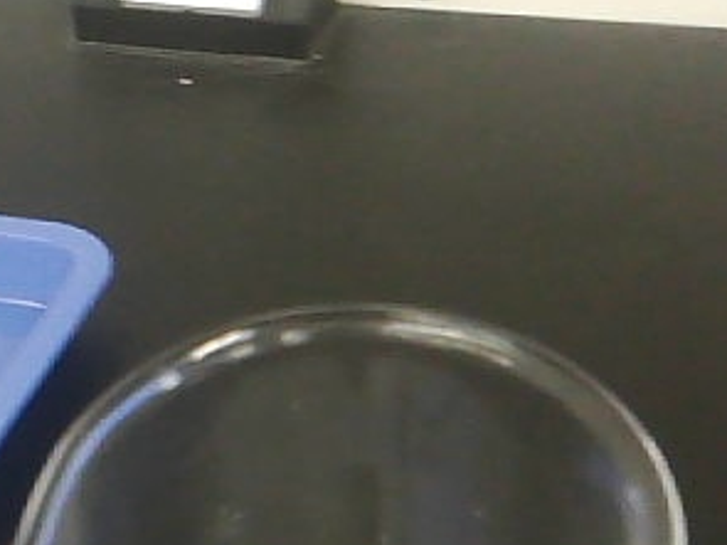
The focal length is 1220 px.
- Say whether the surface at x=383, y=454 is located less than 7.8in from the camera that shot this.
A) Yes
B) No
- A
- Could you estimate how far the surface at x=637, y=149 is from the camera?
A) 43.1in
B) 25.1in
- B
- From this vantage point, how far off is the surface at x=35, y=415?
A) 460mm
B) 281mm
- A
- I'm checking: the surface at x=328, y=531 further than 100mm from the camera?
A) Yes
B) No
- A
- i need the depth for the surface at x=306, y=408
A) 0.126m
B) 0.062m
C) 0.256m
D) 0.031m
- A
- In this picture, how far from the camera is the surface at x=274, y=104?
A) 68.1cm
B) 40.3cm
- A
